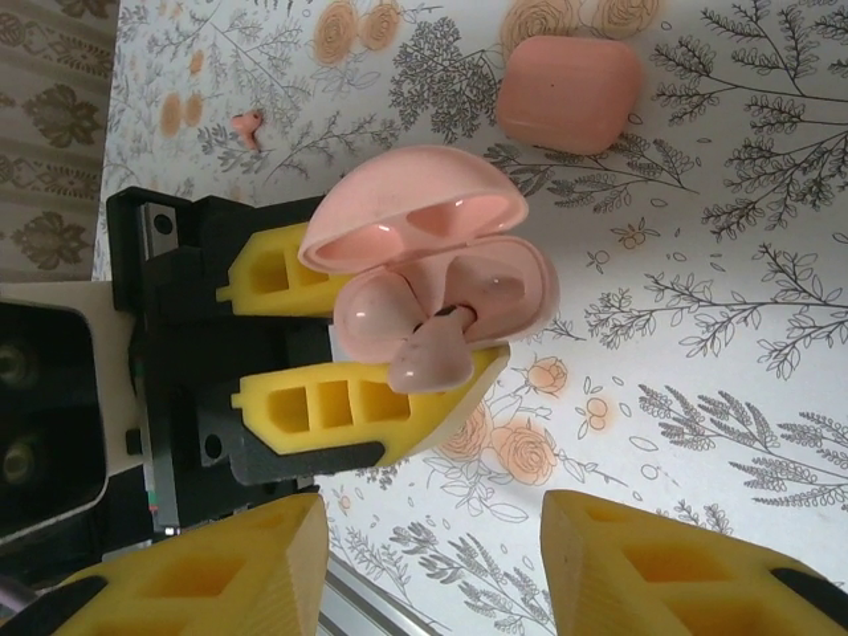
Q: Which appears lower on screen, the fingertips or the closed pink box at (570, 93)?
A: the fingertips
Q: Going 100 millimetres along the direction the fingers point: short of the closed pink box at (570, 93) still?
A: yes
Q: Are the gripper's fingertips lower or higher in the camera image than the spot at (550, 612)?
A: higher
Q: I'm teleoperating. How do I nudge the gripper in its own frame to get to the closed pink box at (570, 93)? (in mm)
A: 58 millimetres to the right; 66 millimetres up; 158 millimetres forward
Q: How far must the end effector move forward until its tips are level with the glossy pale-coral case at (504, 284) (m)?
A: 0.029 metres
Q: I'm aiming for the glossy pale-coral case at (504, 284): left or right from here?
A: right
